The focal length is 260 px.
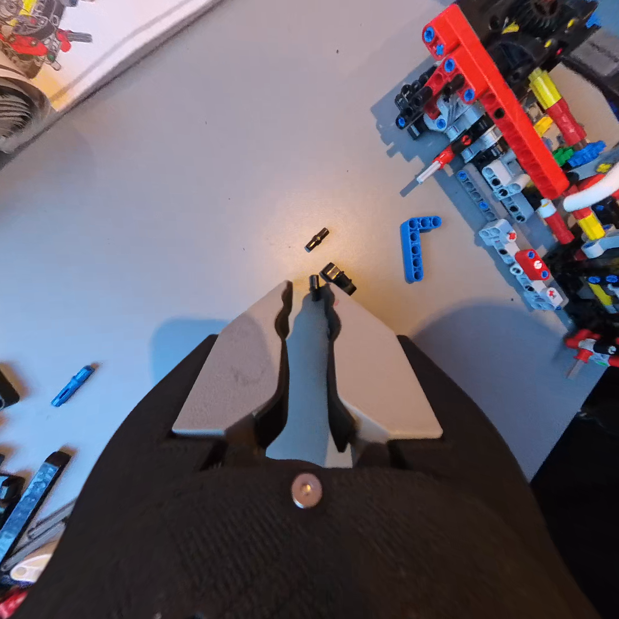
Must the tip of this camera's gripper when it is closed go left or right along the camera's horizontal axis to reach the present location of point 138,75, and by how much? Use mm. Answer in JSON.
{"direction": "left", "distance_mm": 91}

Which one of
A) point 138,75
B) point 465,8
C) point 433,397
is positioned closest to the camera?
point 433,397

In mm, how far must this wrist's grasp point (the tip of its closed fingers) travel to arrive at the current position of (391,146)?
103

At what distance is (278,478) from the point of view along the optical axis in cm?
5.2

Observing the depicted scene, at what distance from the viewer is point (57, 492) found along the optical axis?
13.9 centimetres

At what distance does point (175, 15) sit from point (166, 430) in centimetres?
19.9

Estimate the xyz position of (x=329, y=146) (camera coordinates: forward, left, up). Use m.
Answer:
(0.157, -0.012, 0.099)

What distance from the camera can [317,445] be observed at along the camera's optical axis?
16.4 cm

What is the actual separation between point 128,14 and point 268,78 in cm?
7.2

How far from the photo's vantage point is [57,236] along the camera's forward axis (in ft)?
0.441

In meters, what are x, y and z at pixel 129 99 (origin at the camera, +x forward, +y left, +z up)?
(0.138, 0.095, 0.111)

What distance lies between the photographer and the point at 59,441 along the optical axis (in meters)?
0.138

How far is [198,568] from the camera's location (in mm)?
41

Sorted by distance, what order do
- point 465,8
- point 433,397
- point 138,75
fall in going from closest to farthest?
point 433,397 → point 465,8 → point 138,75

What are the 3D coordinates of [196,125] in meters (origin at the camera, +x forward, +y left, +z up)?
(0.144, 0.063, 0.102)

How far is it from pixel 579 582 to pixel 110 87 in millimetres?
434

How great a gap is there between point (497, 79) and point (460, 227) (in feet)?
0.249

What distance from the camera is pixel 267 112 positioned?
150mm

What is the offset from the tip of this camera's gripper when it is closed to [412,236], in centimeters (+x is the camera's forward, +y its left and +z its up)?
(1.4, -6.6, 3.2)

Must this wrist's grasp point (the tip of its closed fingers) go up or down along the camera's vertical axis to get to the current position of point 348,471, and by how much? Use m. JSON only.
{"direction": "down", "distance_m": 0.048}

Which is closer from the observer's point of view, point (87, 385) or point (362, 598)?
point (362, 598)

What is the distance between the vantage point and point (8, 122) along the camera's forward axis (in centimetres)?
11.9

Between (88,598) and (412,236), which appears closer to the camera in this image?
(88,598)

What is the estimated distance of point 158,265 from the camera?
5.66 inches

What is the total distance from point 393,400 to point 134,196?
0.528 feet

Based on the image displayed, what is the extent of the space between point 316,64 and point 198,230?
12.1cm

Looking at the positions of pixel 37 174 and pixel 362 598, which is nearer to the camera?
pixel 362 598
